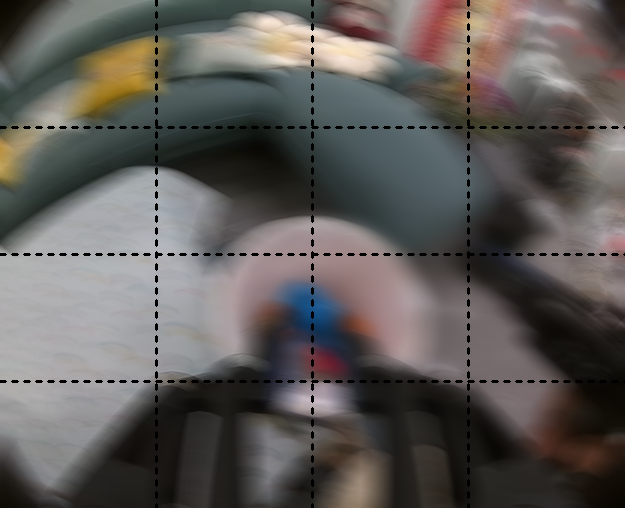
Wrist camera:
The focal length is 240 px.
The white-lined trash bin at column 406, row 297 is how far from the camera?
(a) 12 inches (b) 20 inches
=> a
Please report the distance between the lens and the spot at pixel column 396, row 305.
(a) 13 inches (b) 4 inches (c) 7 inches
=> a
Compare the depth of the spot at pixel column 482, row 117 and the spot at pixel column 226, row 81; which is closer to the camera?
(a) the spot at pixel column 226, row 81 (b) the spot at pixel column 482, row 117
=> a
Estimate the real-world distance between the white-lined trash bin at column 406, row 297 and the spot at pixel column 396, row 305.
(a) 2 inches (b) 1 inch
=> b
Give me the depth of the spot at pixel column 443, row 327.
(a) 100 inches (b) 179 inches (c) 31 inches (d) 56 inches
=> c
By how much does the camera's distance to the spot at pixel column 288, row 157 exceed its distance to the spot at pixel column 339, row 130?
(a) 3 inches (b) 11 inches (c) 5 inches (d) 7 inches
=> d
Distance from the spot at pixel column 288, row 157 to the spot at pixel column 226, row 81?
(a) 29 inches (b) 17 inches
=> b
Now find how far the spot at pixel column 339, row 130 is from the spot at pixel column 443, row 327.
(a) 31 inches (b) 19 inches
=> a
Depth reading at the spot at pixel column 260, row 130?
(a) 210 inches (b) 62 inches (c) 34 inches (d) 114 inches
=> c
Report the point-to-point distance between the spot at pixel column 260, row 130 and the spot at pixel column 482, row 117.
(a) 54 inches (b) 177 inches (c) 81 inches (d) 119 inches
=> c
